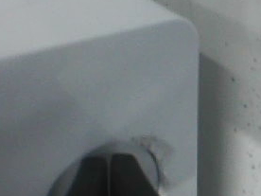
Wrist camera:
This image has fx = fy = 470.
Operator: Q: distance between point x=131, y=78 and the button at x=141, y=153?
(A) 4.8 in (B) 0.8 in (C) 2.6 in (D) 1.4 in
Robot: B
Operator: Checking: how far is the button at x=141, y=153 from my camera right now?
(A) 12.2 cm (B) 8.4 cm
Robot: A
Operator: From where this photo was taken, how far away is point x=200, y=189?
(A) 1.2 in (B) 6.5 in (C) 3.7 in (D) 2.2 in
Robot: B
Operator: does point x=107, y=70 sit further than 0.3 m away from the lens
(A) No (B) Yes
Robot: A
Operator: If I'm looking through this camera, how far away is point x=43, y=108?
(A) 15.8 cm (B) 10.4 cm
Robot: B
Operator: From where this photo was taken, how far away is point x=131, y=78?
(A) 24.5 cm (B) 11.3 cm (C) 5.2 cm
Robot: B
